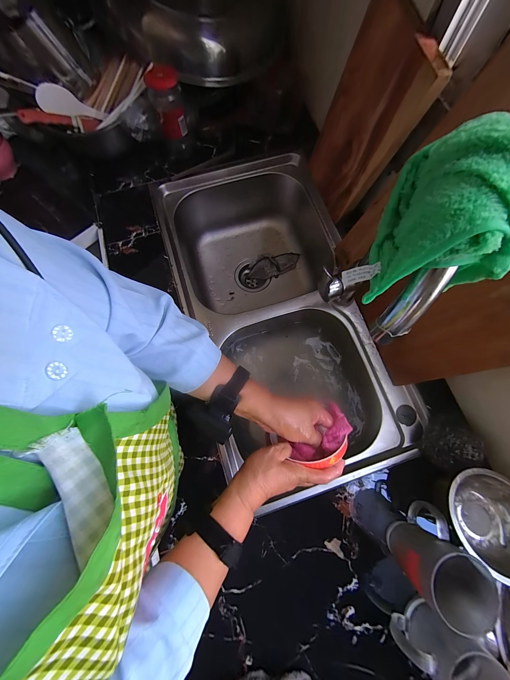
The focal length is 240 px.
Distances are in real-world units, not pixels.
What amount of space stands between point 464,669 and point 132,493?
1.772 feet

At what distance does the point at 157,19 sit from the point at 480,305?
0.756 m

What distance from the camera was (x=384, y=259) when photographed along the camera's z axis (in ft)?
0.654

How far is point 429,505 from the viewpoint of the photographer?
35.8cm

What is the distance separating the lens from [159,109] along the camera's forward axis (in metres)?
0.486

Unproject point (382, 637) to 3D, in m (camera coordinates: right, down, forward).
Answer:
(0.195, 0.455, 0.367)

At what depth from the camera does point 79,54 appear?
520 millimetres

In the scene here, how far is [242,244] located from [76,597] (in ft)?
2.512

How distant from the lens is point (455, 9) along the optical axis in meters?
0.309

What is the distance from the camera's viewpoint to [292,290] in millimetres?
720

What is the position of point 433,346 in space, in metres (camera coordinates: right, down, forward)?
(0.285, 0.011, 0.382)

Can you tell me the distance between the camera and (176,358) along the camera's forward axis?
295mm

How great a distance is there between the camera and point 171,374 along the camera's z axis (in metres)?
0.303

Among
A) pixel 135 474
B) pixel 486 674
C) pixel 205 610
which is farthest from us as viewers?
pixel 486 674

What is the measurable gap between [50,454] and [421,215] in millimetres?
288

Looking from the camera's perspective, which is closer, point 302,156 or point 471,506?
point 471,506

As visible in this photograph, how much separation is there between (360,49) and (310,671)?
955 millimetres

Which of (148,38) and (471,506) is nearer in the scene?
(471,506)

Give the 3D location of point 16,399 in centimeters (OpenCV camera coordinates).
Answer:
(-13.8, 3.5, 13.9)

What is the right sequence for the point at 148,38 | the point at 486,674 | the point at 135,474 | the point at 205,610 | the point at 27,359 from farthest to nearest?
the point at 148,38 > the point at 486,674 > the point at 205,610 > the point at 135,474 > the point at 27,359

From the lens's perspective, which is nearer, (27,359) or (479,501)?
(27,359)

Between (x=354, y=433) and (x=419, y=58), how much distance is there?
0.605 meters

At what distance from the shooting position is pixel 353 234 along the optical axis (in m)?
0.495
